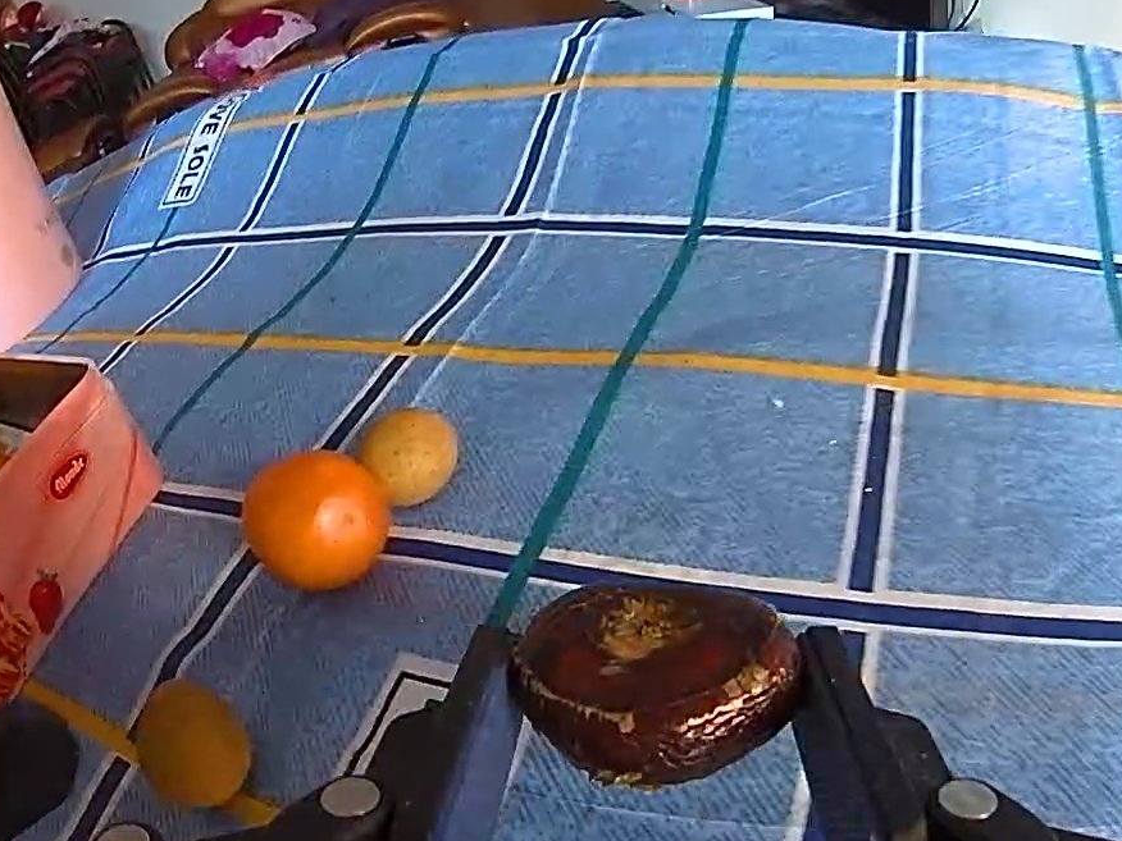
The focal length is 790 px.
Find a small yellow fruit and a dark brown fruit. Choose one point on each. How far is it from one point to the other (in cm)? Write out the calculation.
Small yellow fruit: pixel (413, 455), depth ~ 19.4 cm
Dark brown fruit: pixel (655, 684), depth ~ 10.3 cm
Difference across the image ~ 6.8 cm
Depth difference = 19.4 - 10.3 = 9.1 cm
Straight-line distance = sqrt(difference across the image**2 + depth difference**2) = sqrt(6.8**2 + 9.1**2) = 11.4 cm
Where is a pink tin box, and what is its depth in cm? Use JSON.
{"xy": [0, 572], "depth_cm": 16.1}
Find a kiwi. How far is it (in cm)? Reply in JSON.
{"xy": [194, 743], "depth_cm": 13.1}
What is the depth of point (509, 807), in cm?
13.9
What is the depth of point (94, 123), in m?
2.708
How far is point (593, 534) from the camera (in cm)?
18.8
